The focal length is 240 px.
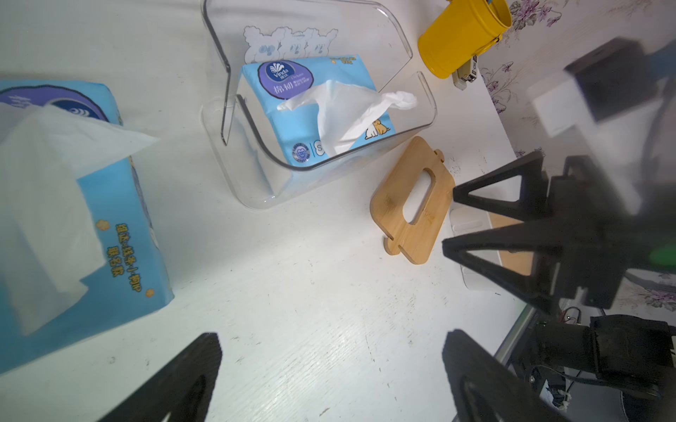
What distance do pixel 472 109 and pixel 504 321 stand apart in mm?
389

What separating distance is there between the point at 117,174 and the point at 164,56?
0.147 metres

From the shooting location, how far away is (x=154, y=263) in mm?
135

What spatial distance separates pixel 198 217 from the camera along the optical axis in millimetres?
204

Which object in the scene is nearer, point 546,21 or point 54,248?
point 54,248

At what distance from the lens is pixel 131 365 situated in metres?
0.163

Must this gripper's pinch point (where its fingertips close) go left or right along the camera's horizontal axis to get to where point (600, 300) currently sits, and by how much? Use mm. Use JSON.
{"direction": "right", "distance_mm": 166}

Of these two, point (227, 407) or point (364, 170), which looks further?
point (364, 170)

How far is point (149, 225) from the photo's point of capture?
143 mm

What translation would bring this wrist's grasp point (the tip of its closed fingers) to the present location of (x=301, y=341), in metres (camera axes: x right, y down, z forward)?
(-0.030, 0.066, 0.127)

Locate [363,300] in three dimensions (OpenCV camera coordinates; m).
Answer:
(0.034, 0.097, 0.265)

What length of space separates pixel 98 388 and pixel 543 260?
305 millimetres

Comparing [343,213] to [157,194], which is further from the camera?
[343,213]

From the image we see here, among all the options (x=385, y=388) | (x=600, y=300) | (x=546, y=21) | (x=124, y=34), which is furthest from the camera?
(x=546, y=21)

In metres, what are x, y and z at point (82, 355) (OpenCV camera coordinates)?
(-0.163, 0.090, 0.153)

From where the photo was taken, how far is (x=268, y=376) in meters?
0.202

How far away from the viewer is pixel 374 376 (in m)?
0.250

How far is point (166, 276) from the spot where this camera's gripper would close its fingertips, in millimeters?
118

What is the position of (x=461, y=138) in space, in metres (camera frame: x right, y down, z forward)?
(0.247, -0.126, 0.455)

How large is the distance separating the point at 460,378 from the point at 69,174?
0.150 m

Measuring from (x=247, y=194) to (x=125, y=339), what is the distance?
0.435 feet

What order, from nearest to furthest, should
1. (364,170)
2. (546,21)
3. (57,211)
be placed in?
(57,211)
(364,170)
(546,21)

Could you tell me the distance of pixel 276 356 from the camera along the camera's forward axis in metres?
0.209

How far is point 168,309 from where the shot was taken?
0.180m

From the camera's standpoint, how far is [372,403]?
0.242 meters

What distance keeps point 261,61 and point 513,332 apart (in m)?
0.512

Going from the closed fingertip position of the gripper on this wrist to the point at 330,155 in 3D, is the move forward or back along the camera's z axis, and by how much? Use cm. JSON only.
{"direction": "forward", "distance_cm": 9.3}
